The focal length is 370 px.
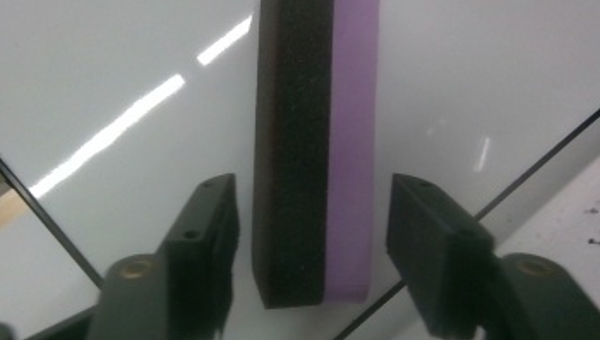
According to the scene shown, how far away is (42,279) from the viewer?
0.841 ft

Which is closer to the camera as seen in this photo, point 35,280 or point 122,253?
point 122,253

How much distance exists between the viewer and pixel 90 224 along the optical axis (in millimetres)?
128

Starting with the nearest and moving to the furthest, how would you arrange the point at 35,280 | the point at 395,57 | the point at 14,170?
the point at 14,170
the point at 395,57
the point at 35,280

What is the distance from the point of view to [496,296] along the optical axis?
6.8 centimetres

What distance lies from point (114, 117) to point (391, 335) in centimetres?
14.8

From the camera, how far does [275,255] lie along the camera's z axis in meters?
0.108

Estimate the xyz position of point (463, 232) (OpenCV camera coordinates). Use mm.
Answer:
(32, 12, 74)

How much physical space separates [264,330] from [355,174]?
0.267ft

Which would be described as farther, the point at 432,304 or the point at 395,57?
the point at 395,57

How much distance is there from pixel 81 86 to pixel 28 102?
1.8 centimetres

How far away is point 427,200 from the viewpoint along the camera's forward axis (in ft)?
0.292

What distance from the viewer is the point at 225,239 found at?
85 millimetres

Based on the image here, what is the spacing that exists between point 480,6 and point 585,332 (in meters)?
0.148

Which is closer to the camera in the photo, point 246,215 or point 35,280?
point 246,215

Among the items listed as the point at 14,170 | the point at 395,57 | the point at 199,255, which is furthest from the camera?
the point at 395,57

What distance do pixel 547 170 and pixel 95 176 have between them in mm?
212

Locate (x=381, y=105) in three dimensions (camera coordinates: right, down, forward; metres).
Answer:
(0.032, -0.026, 0.153)

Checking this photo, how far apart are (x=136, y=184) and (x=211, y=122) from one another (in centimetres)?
3.5

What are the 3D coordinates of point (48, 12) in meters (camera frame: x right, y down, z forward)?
(-0.087, -0.054, 0.125)

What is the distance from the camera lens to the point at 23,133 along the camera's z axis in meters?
0.123

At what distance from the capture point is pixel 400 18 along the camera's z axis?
155 mm

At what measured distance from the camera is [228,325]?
13.9cm
